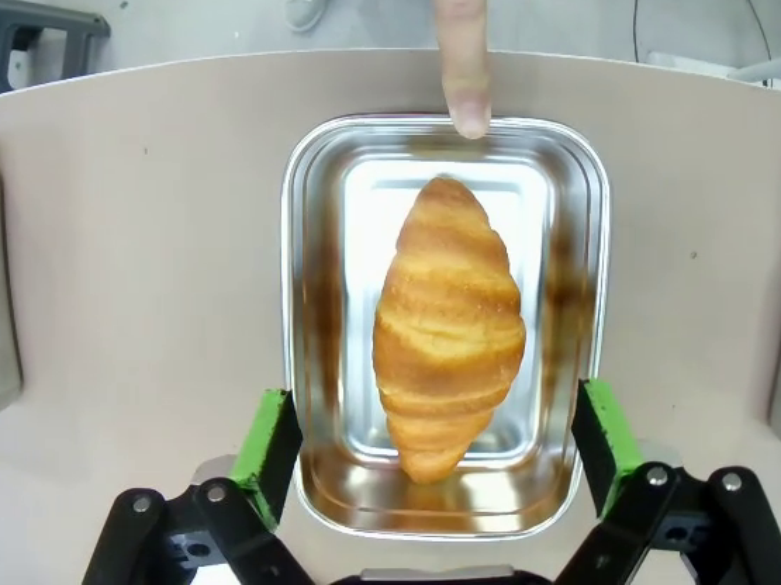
the bread at column 446, row 325 camera depth	20.6 centimetres
the bread at column 446, row 325 breadth	6.5 centimetres
distance from camera to the container at column 308, row 262	21.8 centimetres
